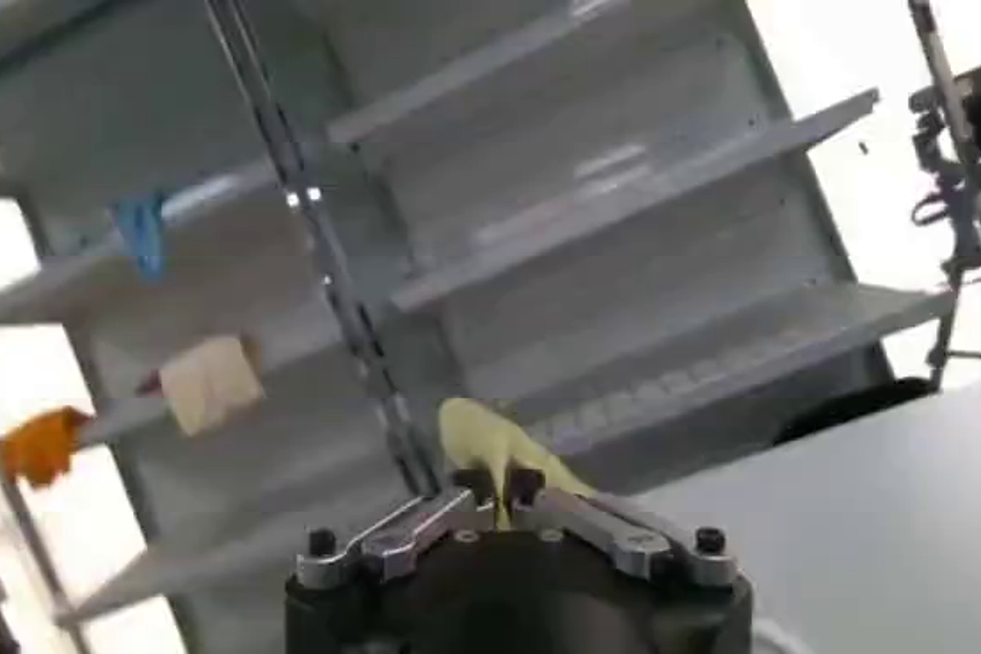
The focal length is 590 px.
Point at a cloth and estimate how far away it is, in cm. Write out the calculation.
Pixel: (36, 446)
Edges: (5, 472), (83, 425)
Apparent size = sqrt((83 - 5)^2 + (472 - 425)^2) = 91 px
True size ≈ 18.2 cm
Distance from the camera = focal length * true size / apparent size = 590 * 18.2 / 91 = 118.0 cm
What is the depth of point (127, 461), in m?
1.610
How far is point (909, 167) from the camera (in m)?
1.292
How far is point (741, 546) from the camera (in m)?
0.458
